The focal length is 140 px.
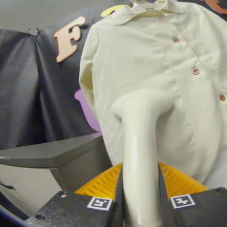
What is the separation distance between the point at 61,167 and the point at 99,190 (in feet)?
0.274

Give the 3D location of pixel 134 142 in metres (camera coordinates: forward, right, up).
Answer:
(0.136, 0.020, -0.035)

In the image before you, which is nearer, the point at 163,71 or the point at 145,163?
the point at 145,163

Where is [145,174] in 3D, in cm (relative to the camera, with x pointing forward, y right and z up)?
(10.9, 2.5, -6.3)

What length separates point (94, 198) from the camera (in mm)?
75

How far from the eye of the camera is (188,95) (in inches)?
9.06

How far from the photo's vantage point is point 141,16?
27.8cm

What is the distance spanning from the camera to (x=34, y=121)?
0.672m

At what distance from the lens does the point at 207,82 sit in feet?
0.709

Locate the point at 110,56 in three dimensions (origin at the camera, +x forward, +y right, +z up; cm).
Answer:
(29.1, -1.2, 14.9)

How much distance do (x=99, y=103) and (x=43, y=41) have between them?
37.21 inches

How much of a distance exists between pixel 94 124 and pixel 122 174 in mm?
595

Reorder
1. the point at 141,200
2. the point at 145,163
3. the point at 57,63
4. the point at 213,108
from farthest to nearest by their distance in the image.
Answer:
the point at 57,63
the point at 213,108
the point at 145,163
the point at 141,200

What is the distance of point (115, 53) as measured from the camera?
28.8 cm

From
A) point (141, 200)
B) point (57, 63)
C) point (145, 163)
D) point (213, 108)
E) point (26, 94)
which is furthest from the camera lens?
point (57, 63)

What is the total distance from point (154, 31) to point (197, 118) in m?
0.254

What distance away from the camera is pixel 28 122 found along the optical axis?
0.635 meters

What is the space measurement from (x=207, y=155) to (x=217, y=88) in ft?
0.523

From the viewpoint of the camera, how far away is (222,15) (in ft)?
1.404

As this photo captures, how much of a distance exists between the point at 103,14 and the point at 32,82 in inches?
26.08

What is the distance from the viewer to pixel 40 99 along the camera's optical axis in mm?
723

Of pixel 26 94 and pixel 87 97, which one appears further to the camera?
pixel 26 94

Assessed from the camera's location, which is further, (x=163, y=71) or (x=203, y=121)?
(x=163, y=71)
